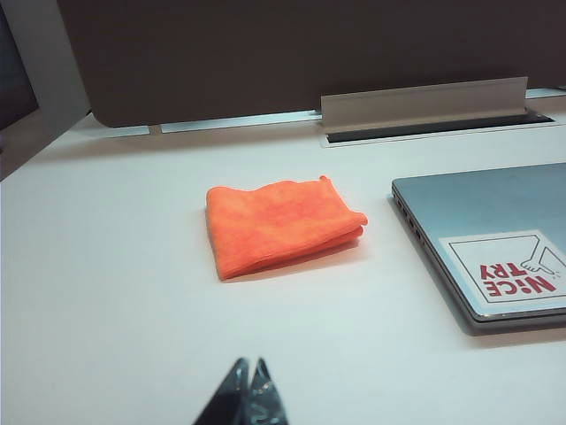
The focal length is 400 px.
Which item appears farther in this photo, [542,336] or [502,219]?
[502,219]

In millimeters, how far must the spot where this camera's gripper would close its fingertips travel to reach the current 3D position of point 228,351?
218

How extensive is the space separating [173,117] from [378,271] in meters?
0.539

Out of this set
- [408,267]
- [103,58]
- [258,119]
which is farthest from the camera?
[258,119]

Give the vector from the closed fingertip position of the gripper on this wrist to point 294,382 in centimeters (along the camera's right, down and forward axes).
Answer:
(1.2, 7.6, 17.7)

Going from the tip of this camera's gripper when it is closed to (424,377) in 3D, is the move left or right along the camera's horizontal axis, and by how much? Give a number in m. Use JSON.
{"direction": "right", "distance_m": 0.097}

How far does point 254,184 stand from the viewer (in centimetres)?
54.9

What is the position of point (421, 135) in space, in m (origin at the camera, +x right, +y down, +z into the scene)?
(0.215, -0.128, 0.662)

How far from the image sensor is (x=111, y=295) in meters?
0.367

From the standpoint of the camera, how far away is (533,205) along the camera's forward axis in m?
0.409

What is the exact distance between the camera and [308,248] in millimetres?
380

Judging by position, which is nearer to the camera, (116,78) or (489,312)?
(489,312)

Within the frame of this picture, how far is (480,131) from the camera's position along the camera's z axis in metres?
0.669

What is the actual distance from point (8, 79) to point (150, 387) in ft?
8.383

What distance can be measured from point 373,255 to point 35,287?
32.5 centimetres

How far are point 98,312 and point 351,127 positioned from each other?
0.551 m

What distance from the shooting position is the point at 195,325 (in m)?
0.326

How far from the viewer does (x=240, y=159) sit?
24.93 inches

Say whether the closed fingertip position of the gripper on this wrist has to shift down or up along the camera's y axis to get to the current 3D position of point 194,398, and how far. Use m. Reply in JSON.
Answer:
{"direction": "down", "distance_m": 0.085}

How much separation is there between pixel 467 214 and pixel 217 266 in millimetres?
250

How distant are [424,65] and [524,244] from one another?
489mm

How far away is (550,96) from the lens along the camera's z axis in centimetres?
80.7

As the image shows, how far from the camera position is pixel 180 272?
38.9 centimetres

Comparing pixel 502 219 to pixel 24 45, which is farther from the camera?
pixel 24 45

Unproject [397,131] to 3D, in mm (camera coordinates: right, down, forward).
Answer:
(188, -144, 707)

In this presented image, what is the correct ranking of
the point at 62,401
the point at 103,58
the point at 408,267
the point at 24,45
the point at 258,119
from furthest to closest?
the point at 24,45
the point at 258,119
the point at 103,58
the point at 408,267
the point at 62,401

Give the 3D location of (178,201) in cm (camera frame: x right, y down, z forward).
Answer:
(-14.5, -1.6, 52.0)
